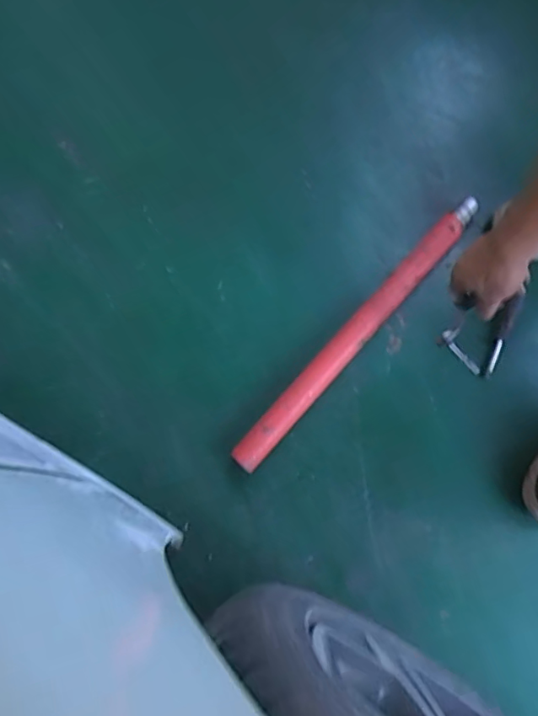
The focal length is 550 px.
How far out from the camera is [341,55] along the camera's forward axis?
3.432ft

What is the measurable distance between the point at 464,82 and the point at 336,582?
34.05 inches

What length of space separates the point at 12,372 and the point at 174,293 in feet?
0.946

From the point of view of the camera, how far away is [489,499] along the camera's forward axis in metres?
0.807

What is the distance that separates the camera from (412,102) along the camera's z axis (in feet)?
3.117

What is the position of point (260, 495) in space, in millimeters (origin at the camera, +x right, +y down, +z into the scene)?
(-12, 204, 809)

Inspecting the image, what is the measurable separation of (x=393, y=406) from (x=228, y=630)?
49.6 centimetres

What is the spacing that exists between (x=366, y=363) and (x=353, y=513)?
8.82 inches

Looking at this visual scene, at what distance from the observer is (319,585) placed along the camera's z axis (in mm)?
764

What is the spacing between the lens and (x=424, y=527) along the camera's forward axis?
2.600ft

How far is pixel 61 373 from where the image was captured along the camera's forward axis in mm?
878

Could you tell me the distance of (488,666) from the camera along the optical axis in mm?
725

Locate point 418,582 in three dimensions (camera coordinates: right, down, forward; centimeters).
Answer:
(20.9, 31.4, 76.3)

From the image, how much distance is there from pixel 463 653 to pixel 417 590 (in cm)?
9.2

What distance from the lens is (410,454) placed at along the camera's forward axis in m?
0.821

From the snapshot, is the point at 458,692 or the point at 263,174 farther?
the point at 263,174

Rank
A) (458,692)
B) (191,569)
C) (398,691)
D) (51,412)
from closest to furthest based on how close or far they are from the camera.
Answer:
(398,691) → (458,692) → (191,569) → (51,412)

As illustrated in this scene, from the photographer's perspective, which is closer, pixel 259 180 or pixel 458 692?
pixel 458 692

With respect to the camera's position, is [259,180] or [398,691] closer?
[398,691]

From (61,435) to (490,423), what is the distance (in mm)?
656

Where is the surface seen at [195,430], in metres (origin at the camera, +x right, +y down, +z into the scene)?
(-0.116, 0.115, 0.858)

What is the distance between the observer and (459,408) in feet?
2.729

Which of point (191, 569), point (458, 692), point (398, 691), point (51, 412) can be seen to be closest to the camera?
point (398, 691)
